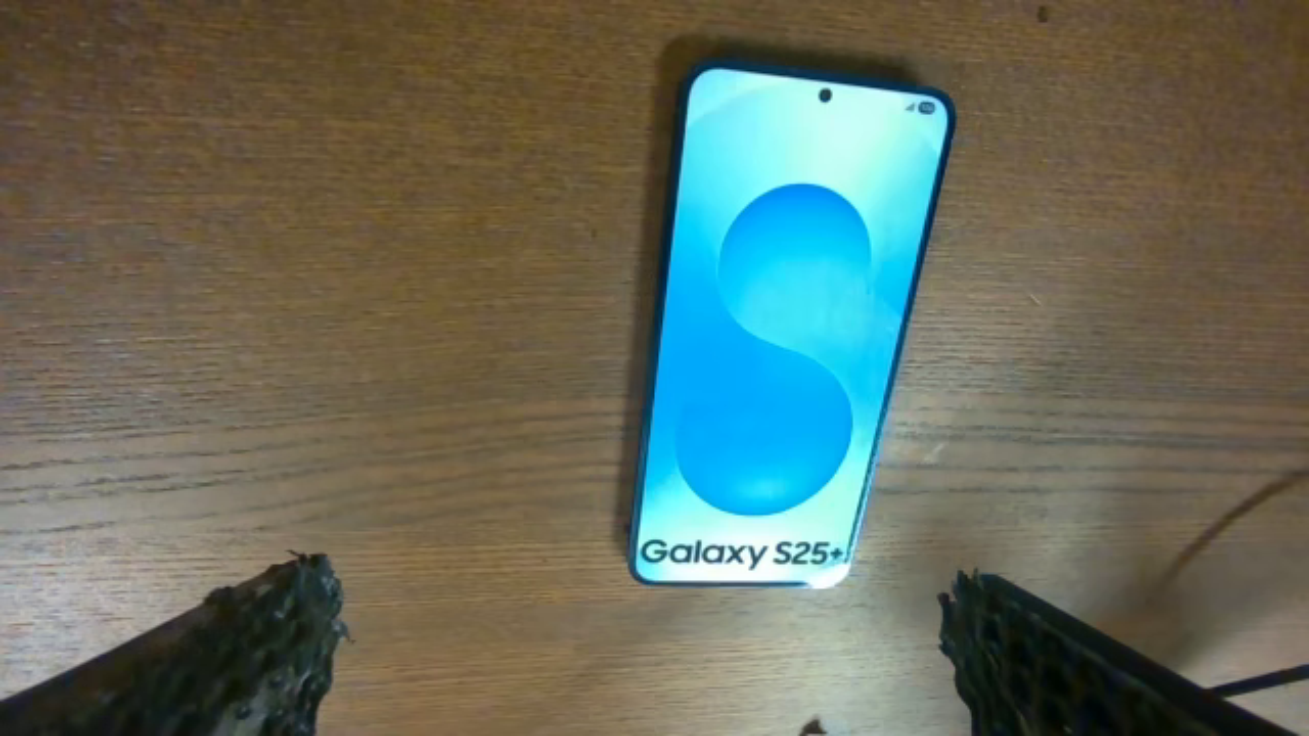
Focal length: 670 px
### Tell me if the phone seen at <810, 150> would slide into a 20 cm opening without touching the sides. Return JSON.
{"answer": true}

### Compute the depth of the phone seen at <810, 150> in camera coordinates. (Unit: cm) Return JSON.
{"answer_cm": 17.7}

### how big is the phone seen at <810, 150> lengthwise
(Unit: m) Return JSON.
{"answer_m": 0.156}

